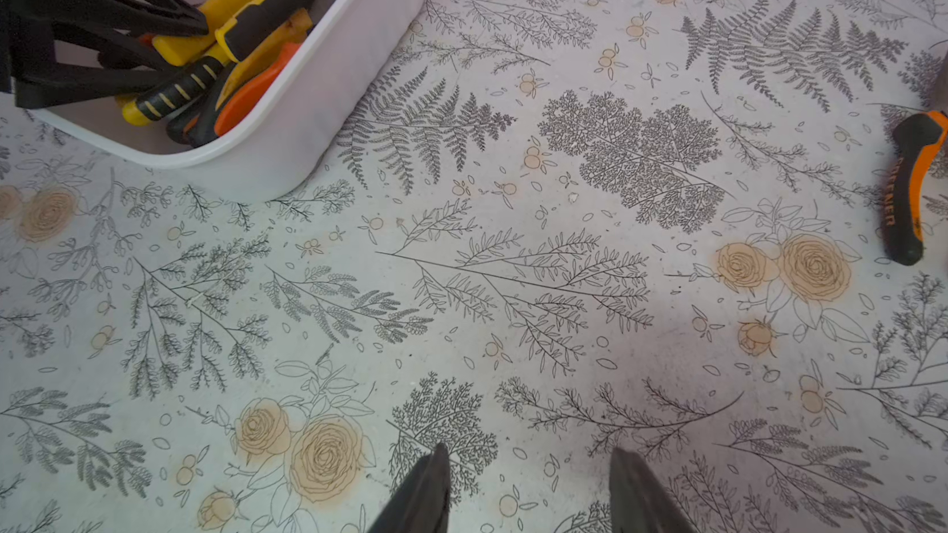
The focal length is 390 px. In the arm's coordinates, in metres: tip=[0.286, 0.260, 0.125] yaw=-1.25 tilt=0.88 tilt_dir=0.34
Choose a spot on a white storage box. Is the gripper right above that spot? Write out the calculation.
White storage box: pixel (249, 166)
Where the gripper would land: (529, 462)
Offset right in the picture ≈ -0.154 m
Offset up in the picture ≈ 0.136 m
Picture right, in the arm's axes = (cos(yaw), sin(yaw)) = (cos(-1.25), sin(-1.25)) = (0.315, -0.949)
Picture up, in the arm's axes = (-sin(yaw), cos(yaw)) = (0.949, 0.315)
Move = offset right * picture right + offset up * picture up = -0.154 * (0.315, -0.949) + 0.136 * (0.949, 0.315) = (0.081, 0.189) m
Goal = tip + move = (0.286, 0.260) + (0.081, 0.189) = (0.367, 0.449) m
Length of the move = sqrt(0.081^2 + 0.189^2) = 0.206 m
Lined up (within 0.02 m)? 0.206 >= 0.02, so no
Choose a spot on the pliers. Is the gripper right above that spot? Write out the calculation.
Pliers: pixel (923, 130)
Where the gripper would land: (529, 462)
Offset right in the picture ≈ 0.233 m
Offset up in the picture ≈ 0.169 m
Picture right, in the arm's axes = (cos(yaw), sin(yaw)) = (cos(-1.25), sin(-1.25)) = (0.315, -0.949)
Picture up, in the arm's axes = (-sin(yaw), cos(yaw)) = (0.949, 0.315)
Move = offset right * picture right + offset up * picture up = 0.233 * (0.315, -0.949) + 0.169 * (0.949, 0.315) = (0.234, -0.168) m
Goal = tip + move = (0.286, 0.260) + (0.234, -0.168) = (0.520, 0.092) m
Length of the move = sqrt(0.234^2 + (-0.168)^2) = 0.288 m
Lined up (within 0.02 m)? 0.288 >= 0.02, so no
